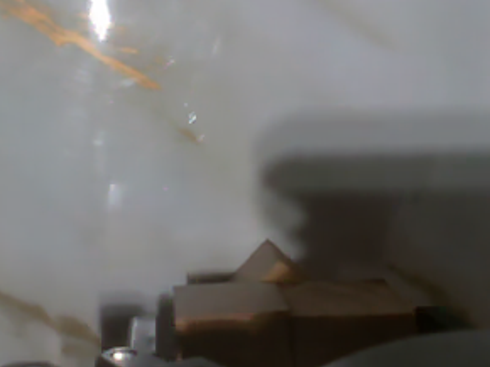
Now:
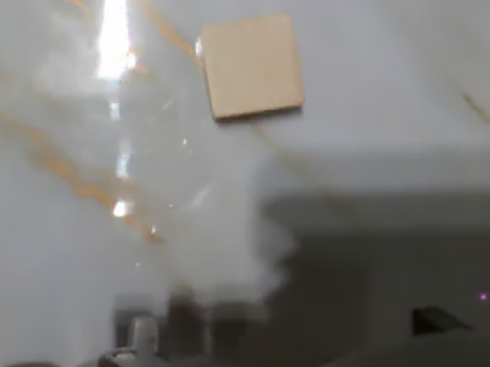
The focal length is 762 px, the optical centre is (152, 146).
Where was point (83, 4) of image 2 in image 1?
out of view
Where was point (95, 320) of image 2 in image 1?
[92, 182]
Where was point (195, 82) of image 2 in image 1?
out of view
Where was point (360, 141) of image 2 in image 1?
out of view
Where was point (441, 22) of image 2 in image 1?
out of view
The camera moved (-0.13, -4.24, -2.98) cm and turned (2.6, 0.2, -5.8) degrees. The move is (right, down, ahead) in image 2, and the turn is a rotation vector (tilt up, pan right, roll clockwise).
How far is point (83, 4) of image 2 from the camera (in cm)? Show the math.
Match in image 1: out of view, so can't triangulate
Depth by eye: about 27.3 cm
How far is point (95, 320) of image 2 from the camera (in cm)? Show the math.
Match in image 1: (92, 182)
Lens distortion: small
Without the rotation = (92, 182) rotated by (-2.6, -0.2, 5.8) degrees = (84, 210)
Shift in y = 210 - 320 = -110 px
Pixels from centre = 210 - 146 = 64 px
Depth = (focal length * move down - pixels from centre * move ahead) / shift = (762 * (-4.24) - 64 * (-2.98)) / (-110) = (-3230.88 - (-190.72)) / (-110) = -3040.16 / (-110) = 27.6 cm
